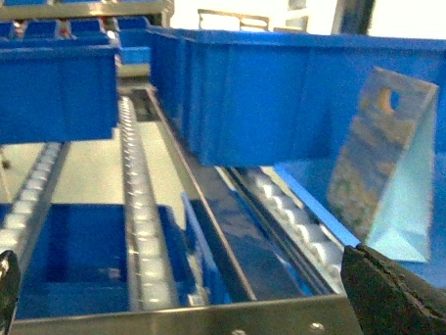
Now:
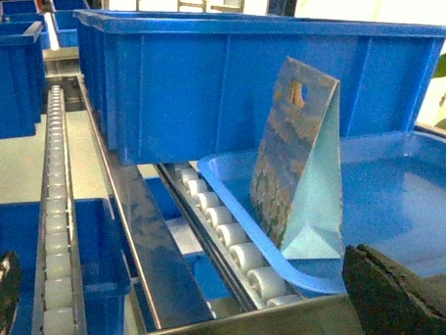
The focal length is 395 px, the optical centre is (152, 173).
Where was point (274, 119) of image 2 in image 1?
[358, 126]
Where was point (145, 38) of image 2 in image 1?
[233, 49]
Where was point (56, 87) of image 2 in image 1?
[126, 98]
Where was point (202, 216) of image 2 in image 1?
[279, 217]
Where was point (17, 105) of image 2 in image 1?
[98, 110]
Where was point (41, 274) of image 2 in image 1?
[133, 256]
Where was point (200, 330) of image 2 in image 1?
[296, 307]
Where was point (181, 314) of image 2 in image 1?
[275, 293]
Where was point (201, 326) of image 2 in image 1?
[297, 303]
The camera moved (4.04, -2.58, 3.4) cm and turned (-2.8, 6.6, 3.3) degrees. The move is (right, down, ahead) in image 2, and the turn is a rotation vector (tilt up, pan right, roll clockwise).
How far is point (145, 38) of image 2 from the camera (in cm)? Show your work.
In image 1: (233, 49)
Lens distortion: small
With the camera's turn undone = (233, 49) rotated by (2.8, -6.6, -3.3) degrees = (180, 26)
Shift in x = 180 - 145 = 35 px
Pixels from centre = 180 - 152 = 28 px
Depth = (focal length × move right - pixels from centre × move ahead) / shift = (395 × 4.04 - 28 × 3.4) / 35 = (1595.8 - 95.2) / 35 = 1500.6 / 35 = 42.9 cm
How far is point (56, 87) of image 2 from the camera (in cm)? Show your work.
In image 1: (126, 98)
Lens distortion: small
With the camera's turn undone = (126, 98) rotated by (2.8, -6.6, -3.3) degrees = (74, 79)
Shift in x = 74 - 56 = 18 px
Pixels from centre = 74 - 152 = -78 px
Depth = (focal length × move right - pixels from centre × move ahead) / shift = (395 × 4.04 - (-78) × 3.4) / 18 = (1595.8 - (-265.2)) / 18 = 1861 / 18 = 103.4 cm
